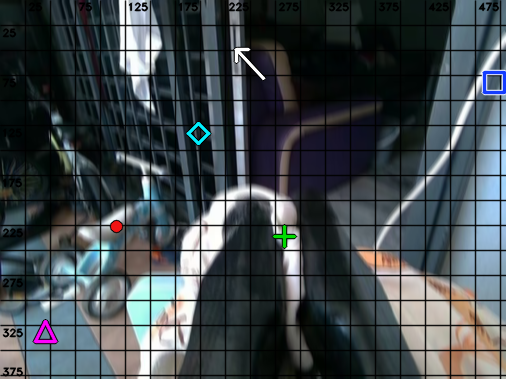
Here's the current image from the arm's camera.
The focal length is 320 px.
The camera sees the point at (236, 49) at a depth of 105.9 cm.
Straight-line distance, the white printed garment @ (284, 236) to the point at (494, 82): 60.5 cm.
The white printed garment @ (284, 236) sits 7.0 cm from the camera.
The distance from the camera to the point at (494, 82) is 51.3 cm.
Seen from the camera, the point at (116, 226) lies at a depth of 115.2 cm.
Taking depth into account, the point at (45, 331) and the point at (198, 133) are 83.0 cm apart.
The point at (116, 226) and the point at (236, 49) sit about 74.2 cm from each other.
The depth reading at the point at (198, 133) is 116.0 cm.
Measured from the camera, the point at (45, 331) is 104.9 cm away.
